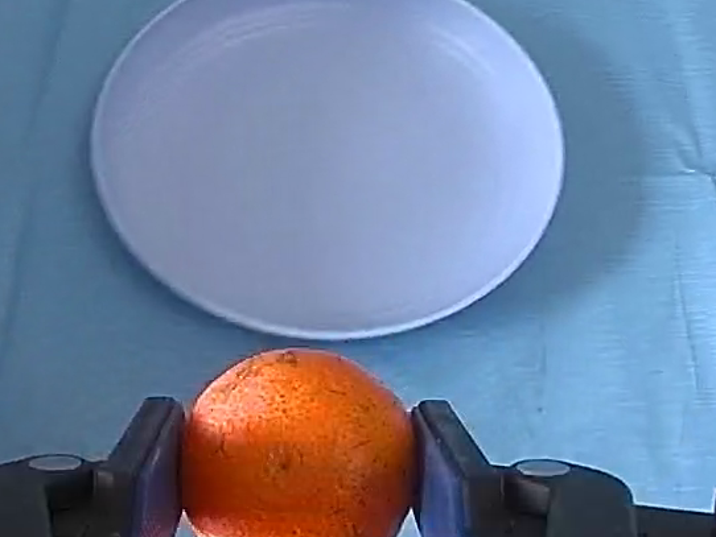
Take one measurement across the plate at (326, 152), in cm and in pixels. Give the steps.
Actual size ~ 20.0 cm
Edges: (91, 151), (562, 151)
Size in pixels = 562 - 91 = 471 px
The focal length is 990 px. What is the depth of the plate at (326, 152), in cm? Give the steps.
Distance from the camera = focal length * actual size / size in pixels = 990 * 20.0 / 471 = 42.0 cm
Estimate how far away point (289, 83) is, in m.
0.448
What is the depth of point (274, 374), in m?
0.130
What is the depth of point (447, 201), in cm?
41.4
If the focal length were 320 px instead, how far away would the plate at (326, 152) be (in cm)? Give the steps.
Distance from the camera = focal length * actual size / size in pixels = 320 * 20.0 / 471 = 13.6 cm
